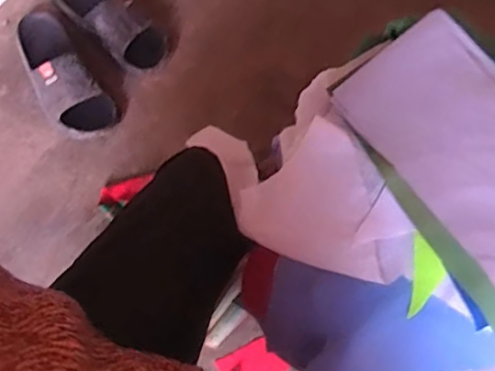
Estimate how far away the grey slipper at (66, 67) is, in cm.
95.4
